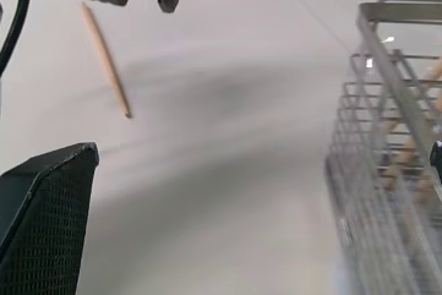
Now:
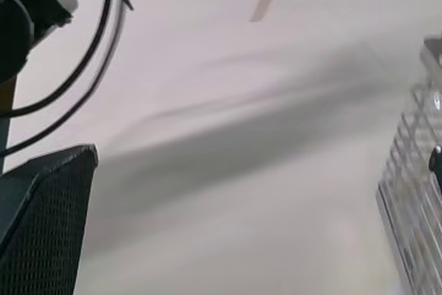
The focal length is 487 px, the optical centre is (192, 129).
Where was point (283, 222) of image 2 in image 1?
[230, 197]
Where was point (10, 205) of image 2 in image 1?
on the gripper
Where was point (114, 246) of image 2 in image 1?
hidden
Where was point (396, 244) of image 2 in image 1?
[340, 216]
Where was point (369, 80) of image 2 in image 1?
[328, 60]
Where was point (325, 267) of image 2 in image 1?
[268, 241]
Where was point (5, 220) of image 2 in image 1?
on the gripper
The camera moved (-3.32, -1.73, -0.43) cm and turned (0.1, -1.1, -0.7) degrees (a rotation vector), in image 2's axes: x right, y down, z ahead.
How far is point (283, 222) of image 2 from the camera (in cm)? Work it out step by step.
Same point in image 1: (230, 197)
Lens distortion: small
Corrected for the turn = (230, 197) rotated by (-0.1, 1.1, 0.7) degrees = (239, 198)
Shift in x = 239 - 283 = -44 px
Pixels from centre = 239 - 192 = 47 px
Depth = (focal length * move right - pixels from centre * move ahead) / shift = (487 * (-3.32) - 47 * (-0.43)) / (-44) = (-1616.84 - (-20.21)) / (-44) = -1596.63 / (-44) = 36.3 cm
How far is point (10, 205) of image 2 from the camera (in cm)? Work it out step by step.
Same point in image 1: it moves with the camera, so can't triangulate
Depth ~ 6.9 cm
